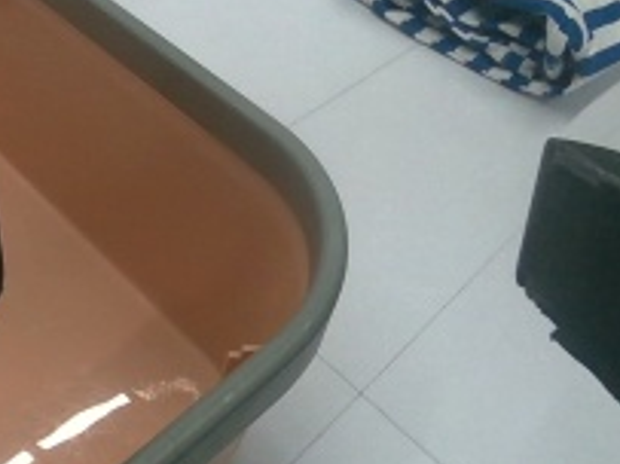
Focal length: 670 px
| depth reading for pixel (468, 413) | 20.4 cm |
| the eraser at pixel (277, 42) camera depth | not in view |
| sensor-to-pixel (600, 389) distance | 22.0 cm |
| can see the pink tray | yes |
